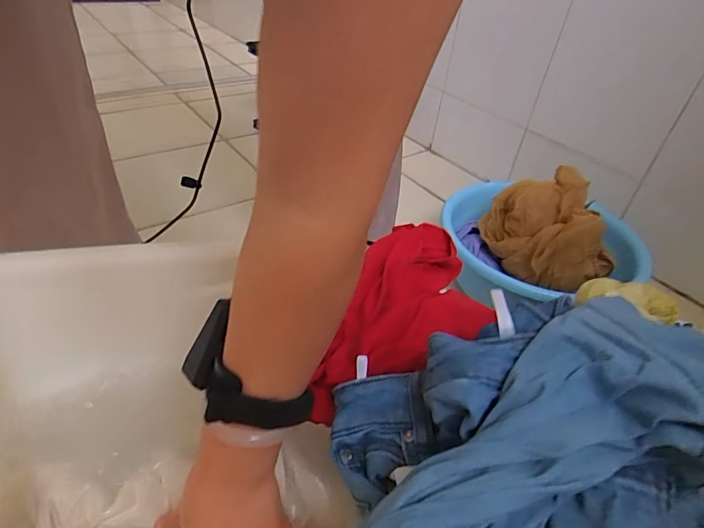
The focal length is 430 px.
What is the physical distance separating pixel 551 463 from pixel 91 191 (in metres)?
0.553

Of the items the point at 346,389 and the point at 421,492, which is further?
the point at 346,389

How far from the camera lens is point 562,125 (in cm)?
86.3

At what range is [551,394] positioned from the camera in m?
0.209

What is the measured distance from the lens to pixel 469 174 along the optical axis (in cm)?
103.6

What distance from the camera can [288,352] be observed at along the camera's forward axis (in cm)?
25.6

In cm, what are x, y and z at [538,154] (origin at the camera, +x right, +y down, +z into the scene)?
(38.3, -22.4, 88.5)

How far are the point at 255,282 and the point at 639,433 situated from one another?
211 mm

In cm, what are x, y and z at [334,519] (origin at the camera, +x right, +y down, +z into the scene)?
(-1.4, 21.3, 35.9)

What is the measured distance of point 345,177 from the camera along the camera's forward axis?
20.3cm

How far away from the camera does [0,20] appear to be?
37.6 centimetres

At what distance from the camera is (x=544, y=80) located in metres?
0.853

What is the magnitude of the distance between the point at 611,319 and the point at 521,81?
31.41 inches

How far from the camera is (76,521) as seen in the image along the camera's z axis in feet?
1.189

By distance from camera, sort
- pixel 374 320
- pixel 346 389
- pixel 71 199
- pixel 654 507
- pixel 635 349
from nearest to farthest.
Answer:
pixel 654 507 < pixel 635 349 < pixel 346 389 < pixel 374 320 < pixel 71 199

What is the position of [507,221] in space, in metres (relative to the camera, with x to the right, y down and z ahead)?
(0.243, -0.067, 0.673)

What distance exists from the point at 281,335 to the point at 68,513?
282 mm

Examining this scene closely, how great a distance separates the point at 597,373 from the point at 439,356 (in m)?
0.082

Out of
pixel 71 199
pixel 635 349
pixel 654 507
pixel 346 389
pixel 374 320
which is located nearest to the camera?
pixel 654 507

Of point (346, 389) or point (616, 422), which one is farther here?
point (346, 389)

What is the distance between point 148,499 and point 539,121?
2.960 ft

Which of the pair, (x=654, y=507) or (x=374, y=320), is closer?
(x=654, y=507)

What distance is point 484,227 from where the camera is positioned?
696 millimetres
